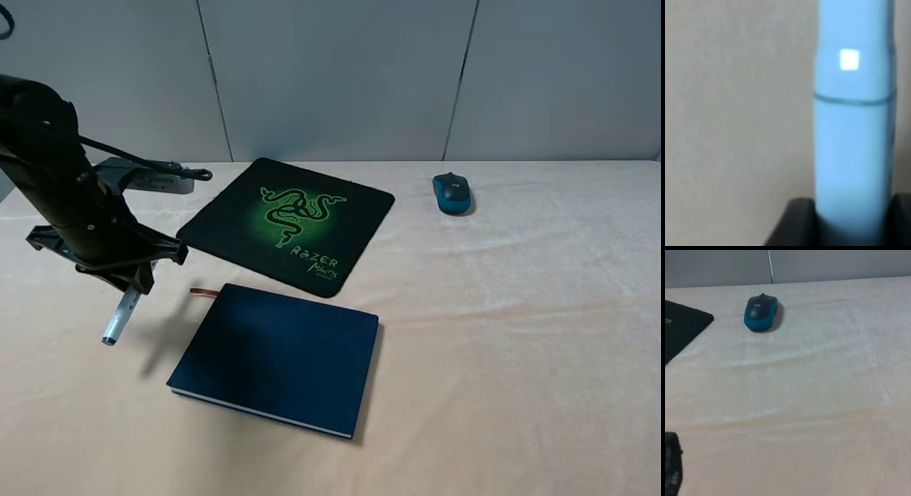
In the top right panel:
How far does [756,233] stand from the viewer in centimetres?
19.4

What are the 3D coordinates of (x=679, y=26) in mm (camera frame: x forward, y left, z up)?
(170, 36, 32)

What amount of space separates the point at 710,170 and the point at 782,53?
0.168ft

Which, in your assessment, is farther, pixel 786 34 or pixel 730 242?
pixel 730 242

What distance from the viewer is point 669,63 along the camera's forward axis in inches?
6.89

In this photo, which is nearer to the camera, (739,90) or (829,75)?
(829,75)

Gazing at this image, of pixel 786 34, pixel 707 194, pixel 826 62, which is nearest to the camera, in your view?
pixel 826 62

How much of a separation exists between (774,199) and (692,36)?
0.07 meters

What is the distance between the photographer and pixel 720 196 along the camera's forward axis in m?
0.19

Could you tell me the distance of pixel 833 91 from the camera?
0.10 meters

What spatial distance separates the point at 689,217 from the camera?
0.19 m

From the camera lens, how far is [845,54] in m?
0.10

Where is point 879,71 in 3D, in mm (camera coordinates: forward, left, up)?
(98, -18, 10)

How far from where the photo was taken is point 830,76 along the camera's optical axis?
0.10 metres

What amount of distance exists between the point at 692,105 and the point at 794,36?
1.70 inches

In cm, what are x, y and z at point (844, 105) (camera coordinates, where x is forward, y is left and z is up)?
(10.0, -1.1, 0.4)

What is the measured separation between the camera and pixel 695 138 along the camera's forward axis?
18.3cm

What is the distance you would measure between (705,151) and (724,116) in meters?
0.01

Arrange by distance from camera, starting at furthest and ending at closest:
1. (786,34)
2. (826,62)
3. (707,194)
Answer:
(707,194) → (786,34) → (826,62)

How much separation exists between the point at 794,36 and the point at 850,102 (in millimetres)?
74

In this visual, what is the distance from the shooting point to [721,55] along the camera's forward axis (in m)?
0.17

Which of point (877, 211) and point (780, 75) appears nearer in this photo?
point (877, 211)
